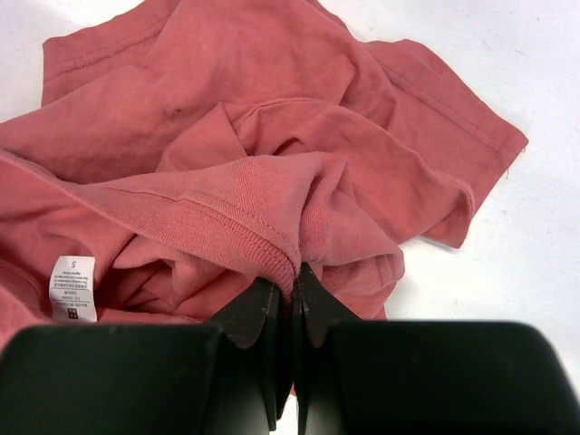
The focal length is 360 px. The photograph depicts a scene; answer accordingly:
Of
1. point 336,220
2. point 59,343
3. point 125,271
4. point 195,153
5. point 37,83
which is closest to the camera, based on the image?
point 59,343

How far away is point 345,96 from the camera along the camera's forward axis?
0.22m

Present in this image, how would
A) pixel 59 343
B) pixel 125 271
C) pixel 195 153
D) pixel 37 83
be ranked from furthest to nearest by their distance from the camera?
pixel 37 83
pixel 195 153
pixel 125 271
pixel 59 343

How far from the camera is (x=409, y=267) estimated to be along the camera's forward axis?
0.851 ft

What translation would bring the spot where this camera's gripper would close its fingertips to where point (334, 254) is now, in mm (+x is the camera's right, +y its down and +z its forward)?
(21, -4, 7)

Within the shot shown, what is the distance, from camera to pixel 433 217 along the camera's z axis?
0.740ft

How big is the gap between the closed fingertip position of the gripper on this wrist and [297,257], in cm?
2.9

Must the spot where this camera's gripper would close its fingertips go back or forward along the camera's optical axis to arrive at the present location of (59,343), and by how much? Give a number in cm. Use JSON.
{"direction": "back", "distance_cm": 11.6}

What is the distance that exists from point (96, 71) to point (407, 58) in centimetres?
19.8

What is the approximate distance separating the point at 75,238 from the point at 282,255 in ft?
0.42

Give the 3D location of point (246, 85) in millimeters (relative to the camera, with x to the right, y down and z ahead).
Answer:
(-25, -79, 216)

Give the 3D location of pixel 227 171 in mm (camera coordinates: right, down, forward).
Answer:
(-24, -18, 143)

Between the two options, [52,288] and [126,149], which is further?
[126,149]

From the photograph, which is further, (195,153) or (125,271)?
(195,153)

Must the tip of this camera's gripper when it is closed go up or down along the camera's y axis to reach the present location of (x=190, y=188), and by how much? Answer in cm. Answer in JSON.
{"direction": "up", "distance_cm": 3.2}

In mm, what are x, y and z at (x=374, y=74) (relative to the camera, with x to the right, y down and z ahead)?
(54, -87, 220)

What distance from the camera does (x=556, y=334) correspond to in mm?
273

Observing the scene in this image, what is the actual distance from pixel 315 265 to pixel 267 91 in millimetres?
121

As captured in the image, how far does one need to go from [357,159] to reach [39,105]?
0.21 metres

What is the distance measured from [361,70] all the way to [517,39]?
0.12m

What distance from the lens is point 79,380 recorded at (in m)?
0.03

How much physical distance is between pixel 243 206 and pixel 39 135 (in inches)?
6.24

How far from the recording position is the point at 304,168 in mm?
159

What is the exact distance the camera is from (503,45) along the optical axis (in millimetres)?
239

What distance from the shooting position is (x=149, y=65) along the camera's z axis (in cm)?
21.6

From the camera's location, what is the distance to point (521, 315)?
0.27m
